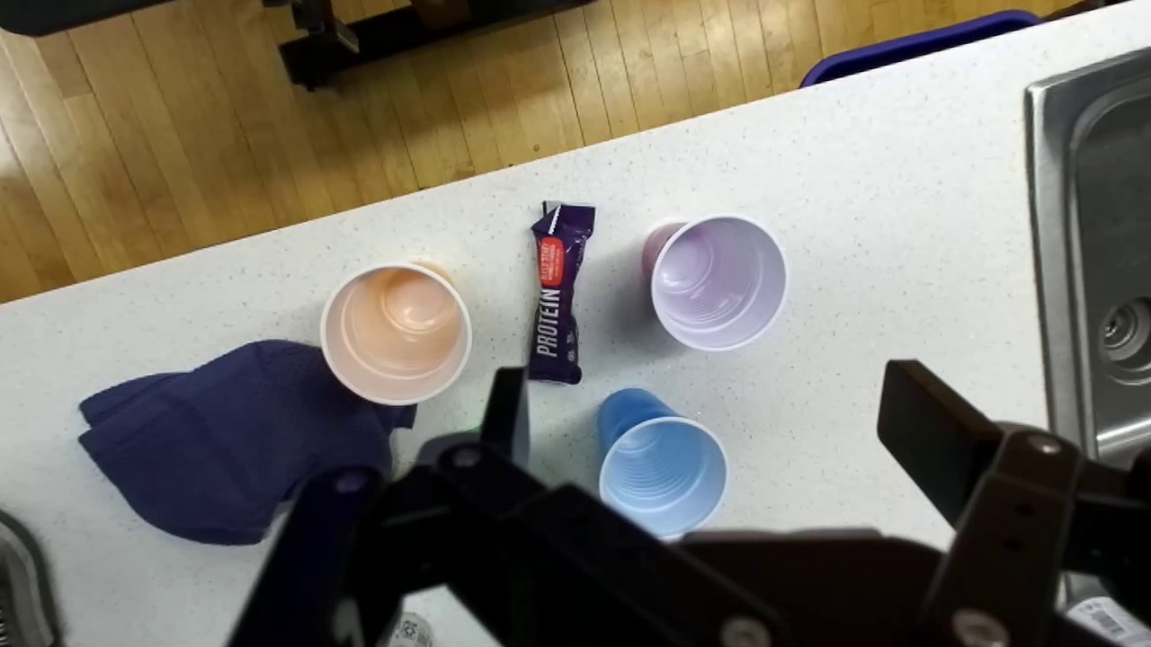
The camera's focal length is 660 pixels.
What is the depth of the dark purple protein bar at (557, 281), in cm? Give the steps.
Actual size ≈ 13.9 cm
Edges: (550, 380), (564, 204)
Size in pixels = √((564 − 550)² + (380 − 204)²) = 177 px
Depth = focal length × actual size ÷ size in pixels = 660 × 13.9 ÷ 177 = 51.8 cm
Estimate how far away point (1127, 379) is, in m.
0.61
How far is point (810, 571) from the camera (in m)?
0.09
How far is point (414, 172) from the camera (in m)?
1.36
